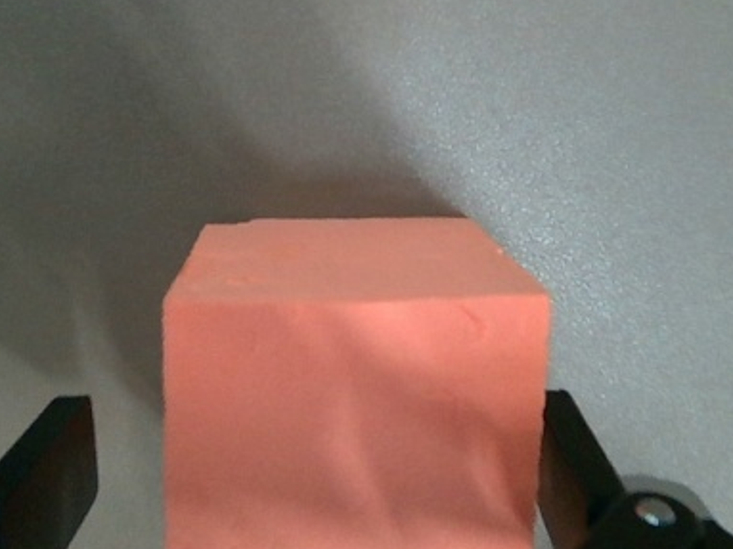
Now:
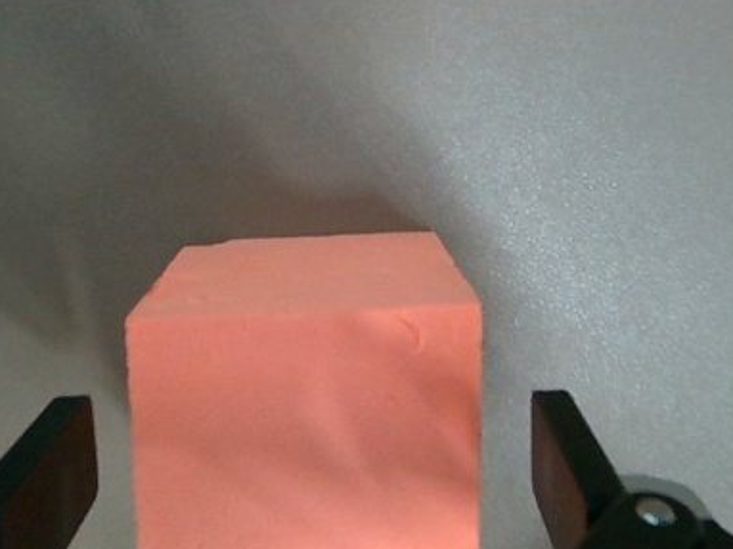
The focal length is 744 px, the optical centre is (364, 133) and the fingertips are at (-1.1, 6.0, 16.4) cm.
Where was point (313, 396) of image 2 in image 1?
[363, 389]
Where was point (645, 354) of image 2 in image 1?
[675, 356]
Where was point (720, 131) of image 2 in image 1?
out of view
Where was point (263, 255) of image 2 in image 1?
[296, 236]
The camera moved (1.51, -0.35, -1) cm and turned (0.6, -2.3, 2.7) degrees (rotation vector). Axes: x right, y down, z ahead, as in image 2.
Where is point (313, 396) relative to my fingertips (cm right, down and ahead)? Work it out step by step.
Same point in image 1: (363, 389)
Lens distortion: small
With the camera's turn undone = (363, 389) rotated by (-0.6, 2.3, -2.7) degrees = (405, 397)
Parallax in x = 405 - 313 = 92 px
Pixels from centre = 405 - 364 = 41 px
Depth = (focal length · move right - pixels from centre · move ahead) / parallax = (744 · 1.51 - 41 · (-1)) / 92 = (1123.44 - (-41)) / 92 = 1164.44 / 92 = 12.7 cm
Right of the camera = (x - centre x) · depth / focal length = (313 - 364) · 12.7 / 744 = -0.9 cm
Down from the camera = (y - centre y) · depth / focal length = (396 - 133) · 12.7 / 744 = 4.5 cm
From the fingertips = (right, down, depth) - fingertips = (-0.9, 4.5, 12.7) - (-1.1, 6.0, 16.4) = (0.2, -1.5, -3.7) cm
Would the fingertips close on that exact spot? no
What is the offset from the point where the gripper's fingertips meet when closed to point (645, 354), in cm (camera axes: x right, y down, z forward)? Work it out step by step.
Same point in image 1: (675, 356)
Lens distortion: small
With the camera's turn undone = (675, 356) rotated by (-0.6, 2.3, -2.7) degrees = (722, 353)
Parallax in x = 722 - 645 = 77 px
Pixels from centre = 722 - 364 = 358 px
Depth = (focal length · move right - pixels from centre · move ahead) / parallax = (744 · 1.51 - 358 · (-1)) / 77 = (1123.44 - (-358)) / 77 = 1481.44 / 77 = 19.2 cm
Right of the camera = (x - centre x) · depth / focal length = (645 - 364) · 19.2 / 744 = 7.3 cm
Down from the camera = (y - centre y) · depth / focal length = (354 - 133) · 19.2 / 744 = 5.7 cm
From the fingertips = (right, down, depth) - fingertips = (7.3, 5.7, 19.2) - (-1.1, 6.0, 16.4) = (8.4, -0.3, 2.8) cm
Would the fingertips close on that exact spot? no
